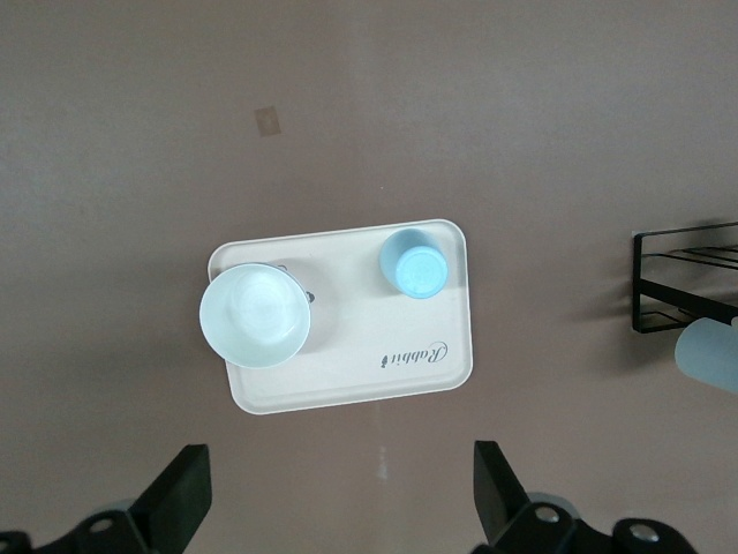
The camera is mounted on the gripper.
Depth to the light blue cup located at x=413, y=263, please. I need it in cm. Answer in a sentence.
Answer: As far as I can tell, the light blue cup located at x=413, y=263 is 46.0cm from the camera.
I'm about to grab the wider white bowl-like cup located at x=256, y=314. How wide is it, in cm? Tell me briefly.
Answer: The wider white bowl-like cup located at x=256, y=314 measures 11.8cm across.
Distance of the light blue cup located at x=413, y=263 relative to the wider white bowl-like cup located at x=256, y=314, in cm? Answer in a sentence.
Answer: A straight line from the wider white bowl-like cup located at x=256, y=314 to the light blue cup located at x=413, y=263 would be 19.8cm long.
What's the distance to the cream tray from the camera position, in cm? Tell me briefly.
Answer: The cream tray appears at a camera distance of 56.8cm.
